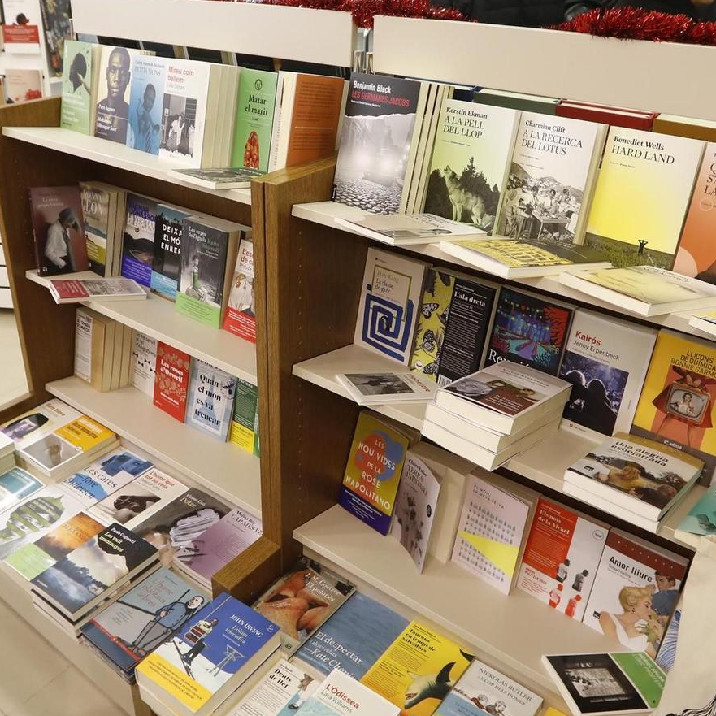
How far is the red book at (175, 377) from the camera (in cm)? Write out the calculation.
Endpoints: (175, 348), (169, 415)
Real size ≈ 22.3 cm
Size in pixels = √((175 - 169)² + (415 - 348)²) = 67 px
Focal length ≈ 770 px
Depth = focal length × real size / size in pixels = 770 × 22.3 / 67 = 256.3 cm
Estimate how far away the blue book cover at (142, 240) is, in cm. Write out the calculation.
Endpoints: (144, 196), (135, 281)
Real size ≈ 27.1 cm
Size in pixels = √((144 - 135)² + (281 - 196)²) = 85 px
Depth = focal length × real size / size in pixels = 770 × 27.1 / 85 = 245.5 cm
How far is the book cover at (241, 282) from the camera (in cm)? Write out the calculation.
Endpoints: (248, 234), (248, 341)
Real size ≈ 29.6 cm
Size in pixels = 341 - 234 = 107 px
Depth = focal length × real size / size in pixels = 770 × 29.6 / 107 = 213.0 cm
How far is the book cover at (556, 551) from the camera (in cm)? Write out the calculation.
Endpoints: (575, 511), (547, 605)
Real size ≈ 21.7 cm
Size in pixels = √((575 - 547)² + (605 - 511)²) = 98 px
Depth = focal length × real size / size in pixels = 770 × 21.7 / 98 = 170.5 cm
